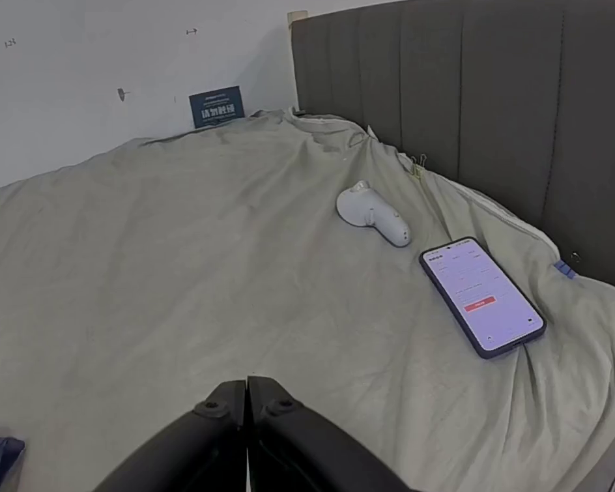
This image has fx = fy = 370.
<question>the point at <350, 320> further from lens than the point at <332, 21></question>
<answer>no</answer>
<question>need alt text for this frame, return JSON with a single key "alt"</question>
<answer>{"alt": "Wrist-camera view of a phone and a white handheld device lying on a wrinkled cloth beside a dark padded panel"}</answer>
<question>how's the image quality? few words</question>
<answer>Dim and a bit soft, muted colours</answer>
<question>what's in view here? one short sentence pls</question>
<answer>A phone, a white handheld controller-like device, a dark sign with white writing, a grey-green cloth, a dark padded panel and black gripper fingers.</answer>
<question>Estimate the camera's range to the headboard at <506, 128>. A rough figure will do.</question>
<answer>The headboard at <506, 128> sits 410mm from the camera.</answer>
